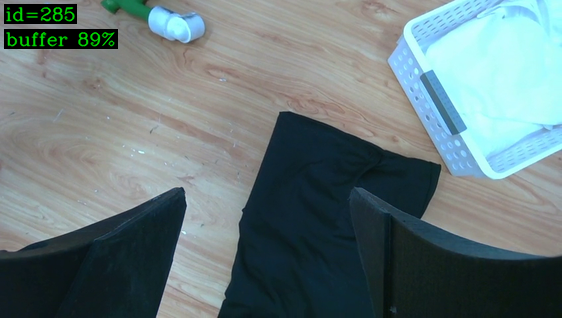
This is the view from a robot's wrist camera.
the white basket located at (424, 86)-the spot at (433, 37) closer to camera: white basket located at (424, 86)
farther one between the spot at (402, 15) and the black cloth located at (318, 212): spot at (402, 15)
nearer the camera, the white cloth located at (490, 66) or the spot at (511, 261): spot at (511, 261)
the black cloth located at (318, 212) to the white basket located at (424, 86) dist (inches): 8
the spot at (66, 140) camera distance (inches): 15
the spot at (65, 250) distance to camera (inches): 3
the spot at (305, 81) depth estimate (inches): 16
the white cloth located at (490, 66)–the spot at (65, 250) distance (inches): 18
